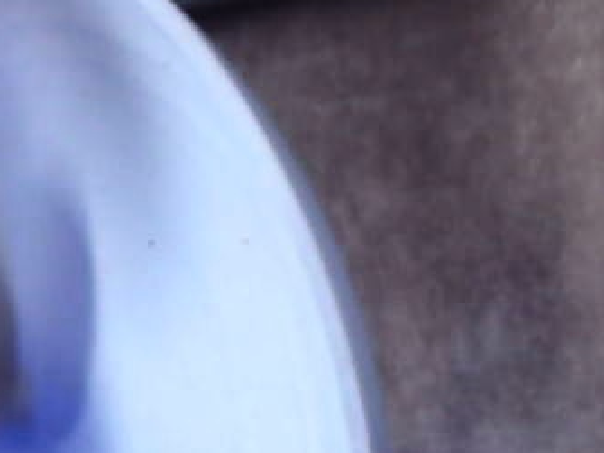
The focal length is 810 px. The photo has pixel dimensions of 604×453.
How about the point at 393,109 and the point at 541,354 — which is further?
the point at 393,109

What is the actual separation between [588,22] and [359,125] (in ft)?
0.211

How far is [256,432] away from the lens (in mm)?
142

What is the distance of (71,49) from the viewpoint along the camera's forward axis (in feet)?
0.503

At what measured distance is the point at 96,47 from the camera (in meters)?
0.149

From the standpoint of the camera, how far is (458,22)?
7.89 inches

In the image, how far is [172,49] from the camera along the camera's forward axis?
0.135 m

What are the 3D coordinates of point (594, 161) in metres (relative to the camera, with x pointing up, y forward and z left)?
(0.014, 0.175, -0.063)

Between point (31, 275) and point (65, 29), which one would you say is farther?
point (31, 275)

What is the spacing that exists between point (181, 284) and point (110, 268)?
22mm

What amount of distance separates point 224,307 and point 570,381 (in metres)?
0.080

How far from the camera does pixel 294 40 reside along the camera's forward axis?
236mm

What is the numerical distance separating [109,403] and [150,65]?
7.2 centimetres

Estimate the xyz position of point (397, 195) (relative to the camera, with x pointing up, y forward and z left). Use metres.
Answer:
(0.008, 0.208, -0.024)

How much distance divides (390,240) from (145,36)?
0.300 ft

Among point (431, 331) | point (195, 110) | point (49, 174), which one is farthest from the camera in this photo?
point (431, 331)

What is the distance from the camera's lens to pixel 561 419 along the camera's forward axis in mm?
174

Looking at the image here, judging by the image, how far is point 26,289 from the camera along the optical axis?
18.8cm

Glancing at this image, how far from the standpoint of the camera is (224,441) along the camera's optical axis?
14.8cm

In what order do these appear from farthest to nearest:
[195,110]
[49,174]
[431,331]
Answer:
[431,331] → [49,174] → [195,110]

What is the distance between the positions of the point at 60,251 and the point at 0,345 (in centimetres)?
3.3

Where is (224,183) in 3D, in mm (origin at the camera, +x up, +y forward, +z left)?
(7, 137, 13)

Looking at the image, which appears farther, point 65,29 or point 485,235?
point 485,235
